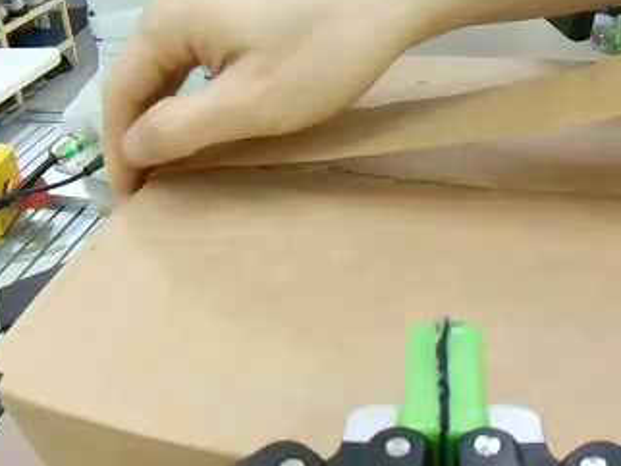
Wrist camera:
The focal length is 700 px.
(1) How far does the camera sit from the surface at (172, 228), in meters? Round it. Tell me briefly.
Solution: Depth: 0.24 meters.
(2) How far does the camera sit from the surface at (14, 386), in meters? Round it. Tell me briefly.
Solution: Depth: 0.18 meters.
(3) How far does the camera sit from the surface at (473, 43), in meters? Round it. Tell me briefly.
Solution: Depth: 0.64 meters.
